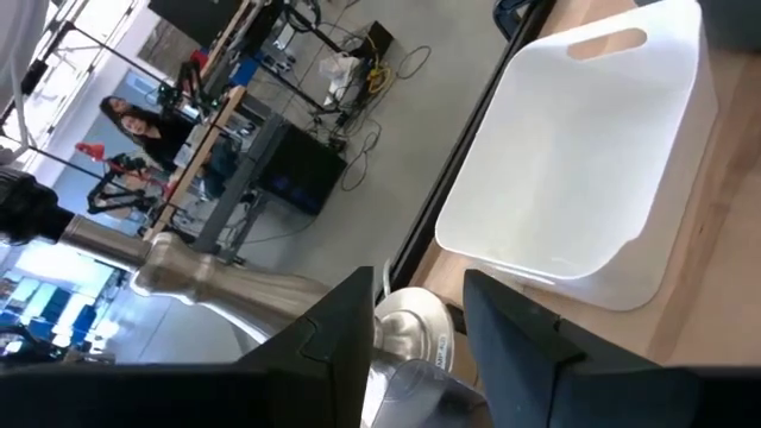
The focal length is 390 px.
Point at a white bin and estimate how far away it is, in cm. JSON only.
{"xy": [564, 209], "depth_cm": 32.2}
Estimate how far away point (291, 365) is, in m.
0.058
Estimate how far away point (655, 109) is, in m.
0.300
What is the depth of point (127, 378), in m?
0.035
